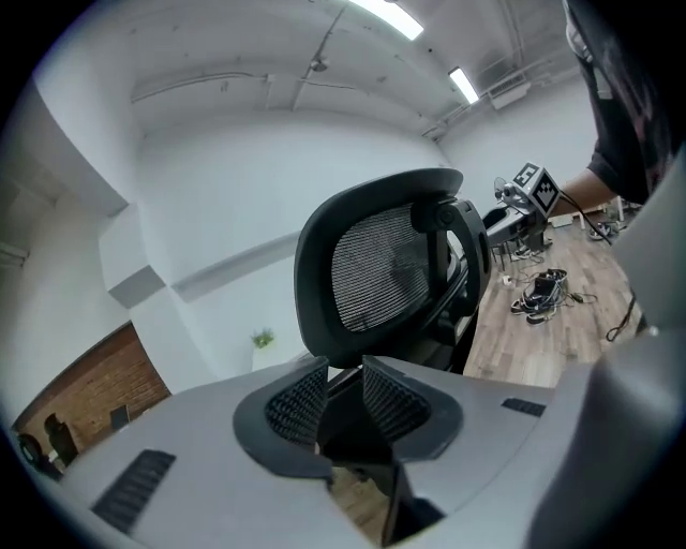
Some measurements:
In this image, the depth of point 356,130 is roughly 1954 mm.
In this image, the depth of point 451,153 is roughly 3458 mm.
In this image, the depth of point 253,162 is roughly 1220 mm.
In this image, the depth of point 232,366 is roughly 1075 mm.
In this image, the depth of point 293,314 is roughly 1393 mm.
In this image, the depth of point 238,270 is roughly 1213 mm.
